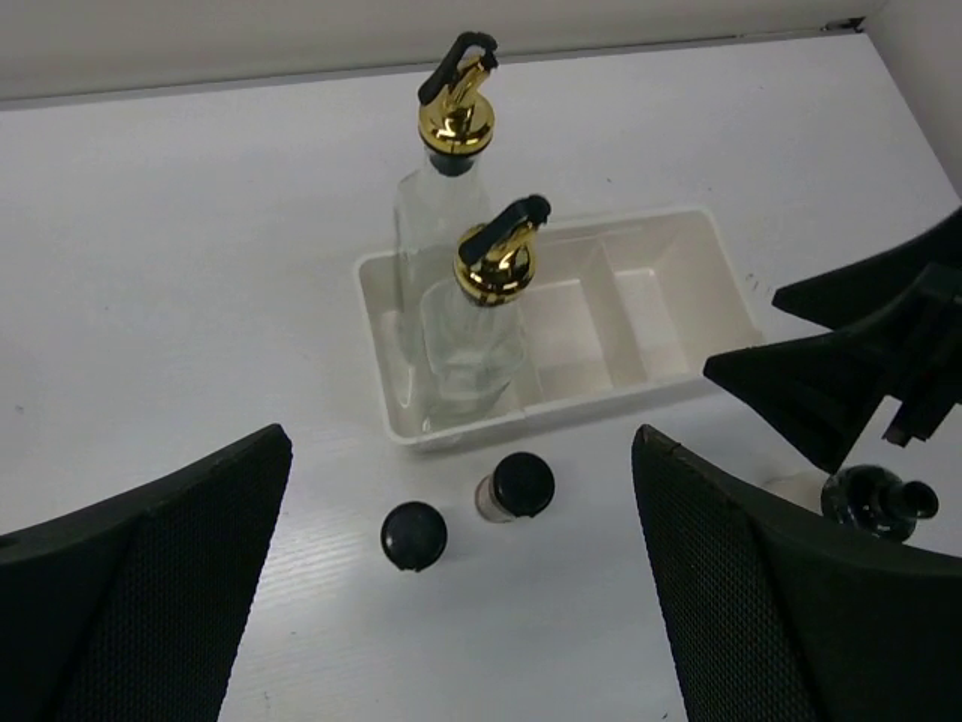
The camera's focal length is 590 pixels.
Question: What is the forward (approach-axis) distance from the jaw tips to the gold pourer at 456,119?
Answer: Still 16.9 centimetres.

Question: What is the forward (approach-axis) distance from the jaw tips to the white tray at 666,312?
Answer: Still 30.8 centimetres.

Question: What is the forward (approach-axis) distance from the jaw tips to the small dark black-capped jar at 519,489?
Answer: Still 9.7 centimetres.

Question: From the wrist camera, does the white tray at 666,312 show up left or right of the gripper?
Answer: Right, judging by the image.

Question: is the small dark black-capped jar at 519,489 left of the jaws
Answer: No.

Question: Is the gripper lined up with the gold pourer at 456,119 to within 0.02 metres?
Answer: Yes.

